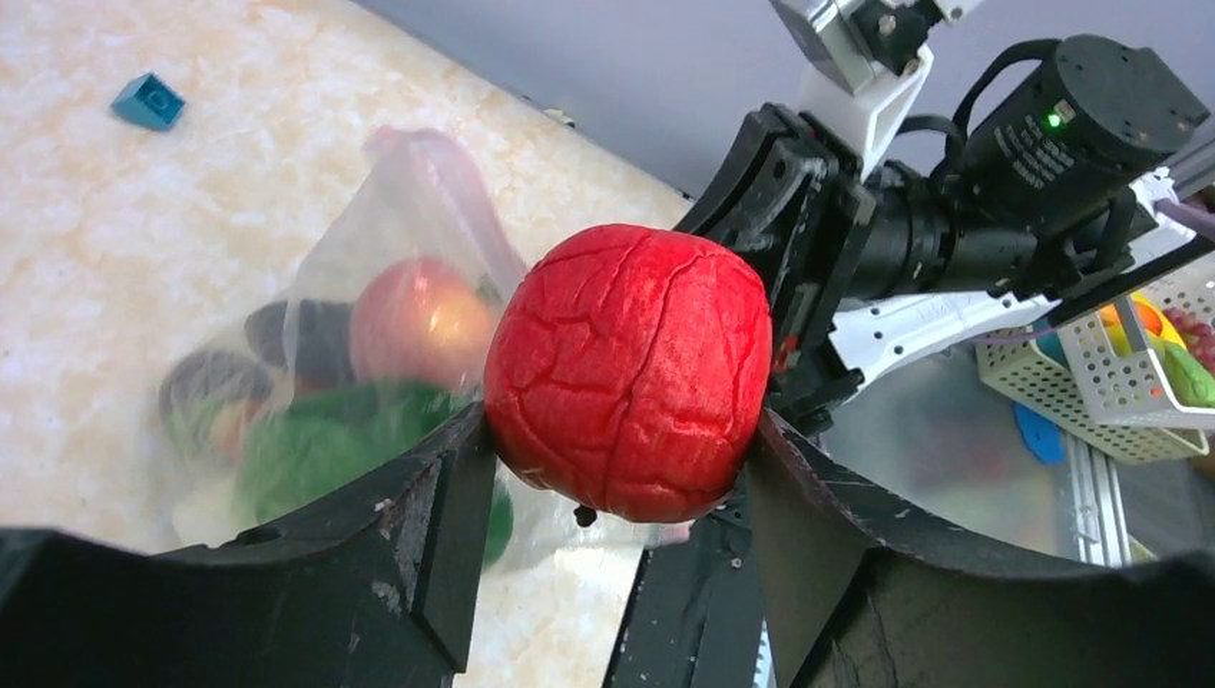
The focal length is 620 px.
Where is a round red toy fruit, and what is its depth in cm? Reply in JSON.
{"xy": [631, 350], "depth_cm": 11.6}
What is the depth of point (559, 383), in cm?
12.0
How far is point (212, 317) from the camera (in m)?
0.459
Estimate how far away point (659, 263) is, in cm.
12.3
